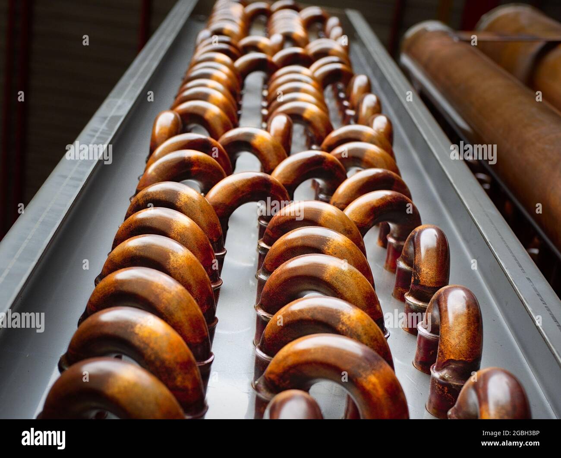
**Question:** Need depth of the u-shaped copper pipe at (331, 368) from the camera. (in mm) Answer in JSON.
**Answer:** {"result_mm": 249}

